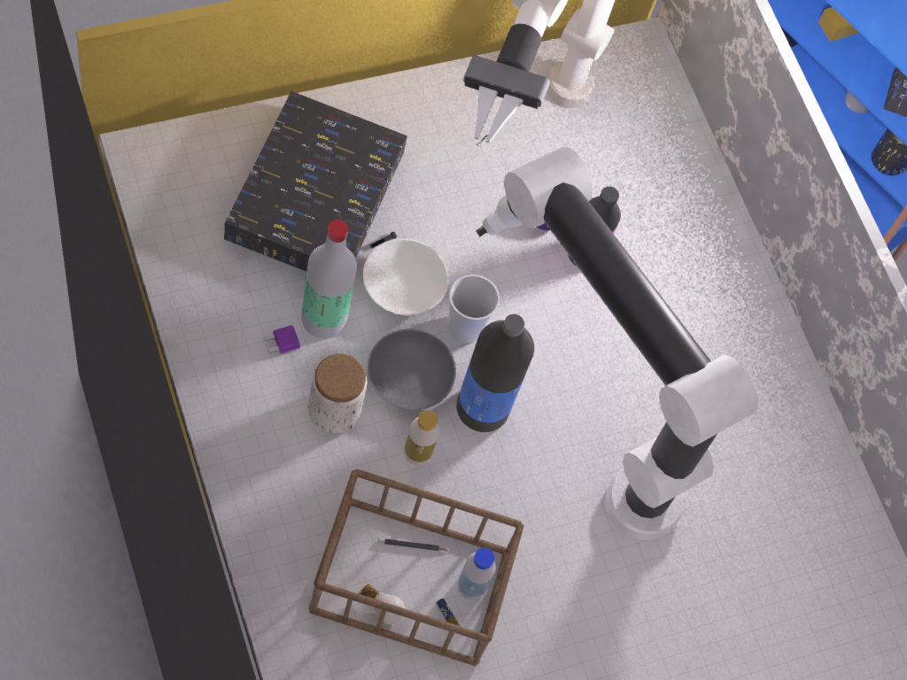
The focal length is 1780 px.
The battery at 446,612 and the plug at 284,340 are 0.5 meters apart.
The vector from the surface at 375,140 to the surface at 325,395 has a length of 0.5 meters.
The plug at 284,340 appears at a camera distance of 2.9 meters.
